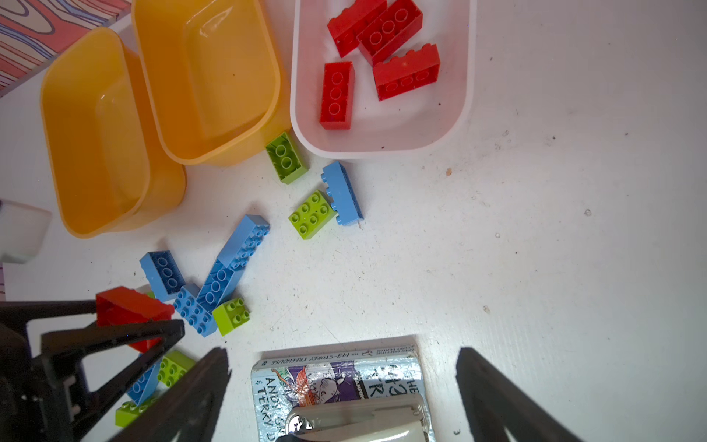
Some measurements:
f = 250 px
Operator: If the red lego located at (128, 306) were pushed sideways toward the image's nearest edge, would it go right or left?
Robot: left
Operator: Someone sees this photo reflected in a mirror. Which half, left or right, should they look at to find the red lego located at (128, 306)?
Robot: right
